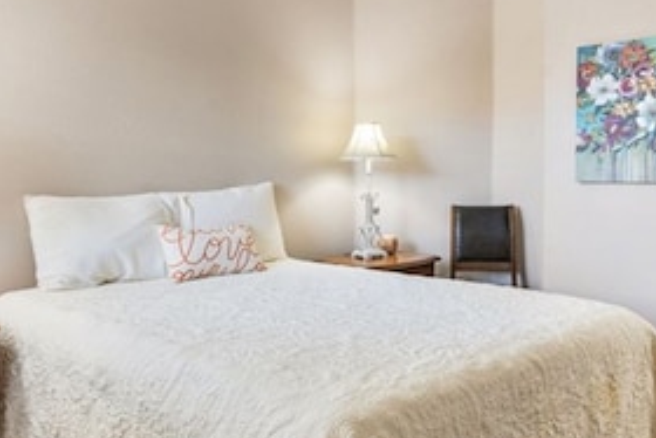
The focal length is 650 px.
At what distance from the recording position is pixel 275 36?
3.85 m

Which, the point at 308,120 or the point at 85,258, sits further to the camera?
the point at 308,120

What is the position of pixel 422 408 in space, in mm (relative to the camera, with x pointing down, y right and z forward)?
(415, 217, 1437)

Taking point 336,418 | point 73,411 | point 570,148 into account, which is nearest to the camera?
point 336,418

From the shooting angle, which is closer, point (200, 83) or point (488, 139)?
point (200, 83)

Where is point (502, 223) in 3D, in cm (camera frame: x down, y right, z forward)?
(2, 114, 408)

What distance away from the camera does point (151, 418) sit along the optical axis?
5.54 ft

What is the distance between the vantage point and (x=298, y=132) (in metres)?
4.01

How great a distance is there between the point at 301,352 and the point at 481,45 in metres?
3.13

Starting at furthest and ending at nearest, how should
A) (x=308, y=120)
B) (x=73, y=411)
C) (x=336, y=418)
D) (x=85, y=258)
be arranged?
(x=308, y=120)
(x=85, y=258)
(x=73, y=411)
(x=336, y=418)

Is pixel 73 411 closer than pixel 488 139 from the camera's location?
Yes

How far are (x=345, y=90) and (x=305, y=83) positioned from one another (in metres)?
0.35

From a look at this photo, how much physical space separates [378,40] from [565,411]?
3.05 meters

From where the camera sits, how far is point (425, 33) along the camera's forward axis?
424cm

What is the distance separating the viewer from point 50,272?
2689 millimetres

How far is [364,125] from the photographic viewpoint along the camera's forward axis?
13.6ft

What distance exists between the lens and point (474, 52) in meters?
4.22

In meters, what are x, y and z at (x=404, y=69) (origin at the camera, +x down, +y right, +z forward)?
(-1.01, 0.53, 4.27)

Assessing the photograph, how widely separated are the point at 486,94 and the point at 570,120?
0.92 meters

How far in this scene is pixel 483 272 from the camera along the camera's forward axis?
13.8 feet

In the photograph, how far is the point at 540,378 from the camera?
67.9 inches

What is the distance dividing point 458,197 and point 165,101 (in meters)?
1.98

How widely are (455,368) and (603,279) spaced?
2.08 metres
